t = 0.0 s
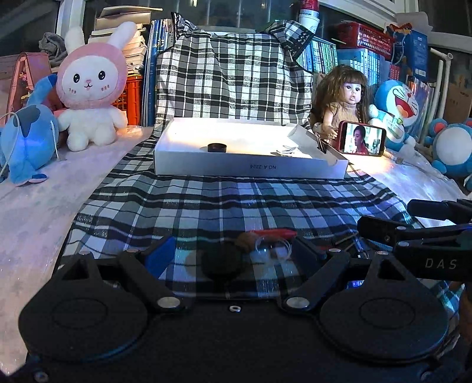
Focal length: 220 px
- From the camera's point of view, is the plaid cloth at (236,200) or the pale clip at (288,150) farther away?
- The pale clip is further.
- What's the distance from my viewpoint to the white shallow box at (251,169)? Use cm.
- Looks like 30.7 cm.
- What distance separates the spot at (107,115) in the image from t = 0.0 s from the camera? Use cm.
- The camera is 41.4 cm from the spot at (107,115) in the image from t = 0.0 s.
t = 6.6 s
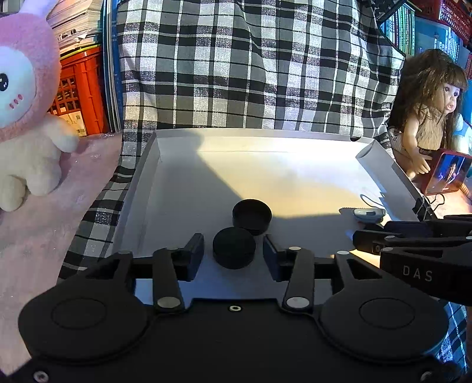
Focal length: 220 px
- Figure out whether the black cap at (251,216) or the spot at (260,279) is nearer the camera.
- Going with the spot at (260,279).
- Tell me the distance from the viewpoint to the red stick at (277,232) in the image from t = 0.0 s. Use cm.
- Depth: 20.2 cm.
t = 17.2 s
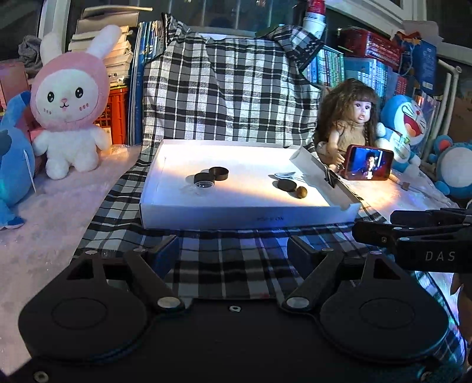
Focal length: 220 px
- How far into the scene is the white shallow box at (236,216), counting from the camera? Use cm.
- Looks like 25.4 cm.
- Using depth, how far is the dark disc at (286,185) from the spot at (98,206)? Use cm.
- I get 29.8 cm.
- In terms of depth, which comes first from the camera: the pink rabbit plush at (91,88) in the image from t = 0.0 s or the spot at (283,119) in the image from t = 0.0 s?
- The pink rabbit plush at (91,88) in the image from t = 0.0 s, I think.
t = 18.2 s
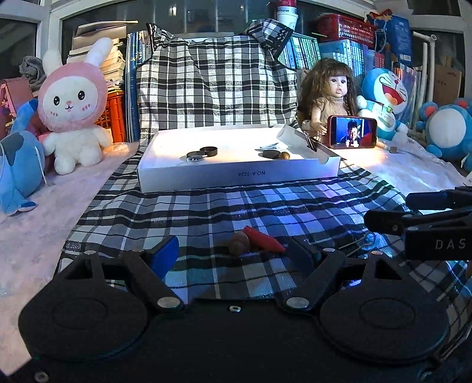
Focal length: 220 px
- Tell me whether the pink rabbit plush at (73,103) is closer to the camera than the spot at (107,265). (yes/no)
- no
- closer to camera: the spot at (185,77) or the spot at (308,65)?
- The spot at (185,77) is nearer.
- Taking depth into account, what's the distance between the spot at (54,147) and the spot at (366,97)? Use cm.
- The distance is about 84.6 cm.
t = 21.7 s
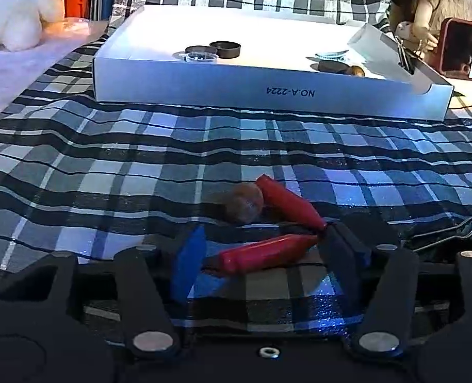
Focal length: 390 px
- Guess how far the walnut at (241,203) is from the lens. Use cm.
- It's 18.8 cm away.
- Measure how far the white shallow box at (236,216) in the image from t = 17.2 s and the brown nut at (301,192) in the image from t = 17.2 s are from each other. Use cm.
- About 13.8 cm, straight-line.
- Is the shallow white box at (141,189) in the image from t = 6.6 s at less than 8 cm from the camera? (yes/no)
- no
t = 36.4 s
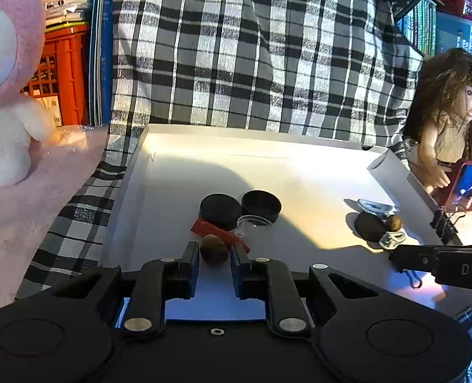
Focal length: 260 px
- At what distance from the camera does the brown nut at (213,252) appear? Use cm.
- It's roughly 17.3 cm from the lens.
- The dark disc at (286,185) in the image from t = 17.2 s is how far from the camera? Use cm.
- Looks like 36.4 cm.
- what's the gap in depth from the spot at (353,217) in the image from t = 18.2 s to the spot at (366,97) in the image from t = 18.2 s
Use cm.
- I'd say 32.4 cm.
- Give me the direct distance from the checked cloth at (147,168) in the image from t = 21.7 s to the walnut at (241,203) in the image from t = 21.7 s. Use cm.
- About 6.7 cm.
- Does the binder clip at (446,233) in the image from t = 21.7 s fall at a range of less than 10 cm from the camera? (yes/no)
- no
